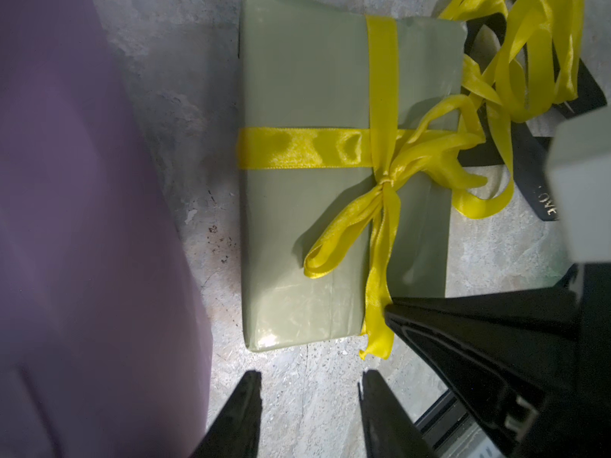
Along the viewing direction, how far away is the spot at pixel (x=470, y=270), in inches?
10.3

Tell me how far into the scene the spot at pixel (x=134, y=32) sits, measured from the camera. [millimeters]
163

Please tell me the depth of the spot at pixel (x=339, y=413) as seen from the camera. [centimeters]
23.5

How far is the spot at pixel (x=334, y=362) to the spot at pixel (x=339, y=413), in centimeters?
4.9

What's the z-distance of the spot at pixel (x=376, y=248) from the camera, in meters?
0.159

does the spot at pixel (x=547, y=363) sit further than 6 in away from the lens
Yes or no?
No

